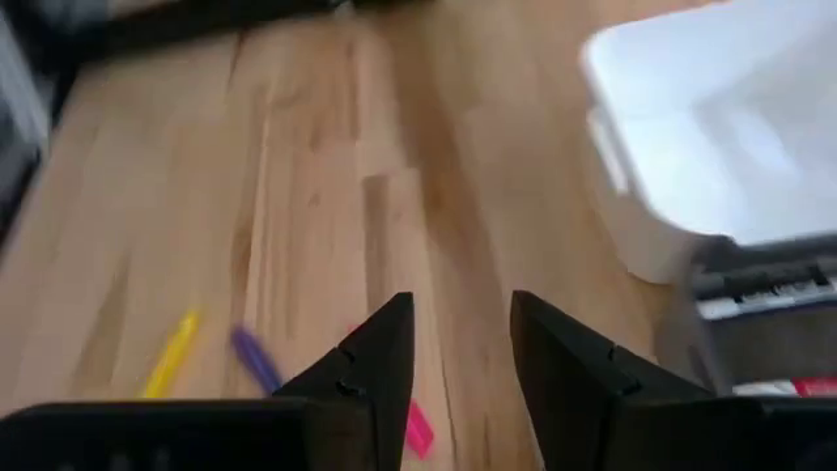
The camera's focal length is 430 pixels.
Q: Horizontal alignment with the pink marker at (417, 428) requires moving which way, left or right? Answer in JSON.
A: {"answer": "left"}
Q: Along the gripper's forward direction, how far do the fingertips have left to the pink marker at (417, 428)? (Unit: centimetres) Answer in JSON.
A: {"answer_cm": 9.0}
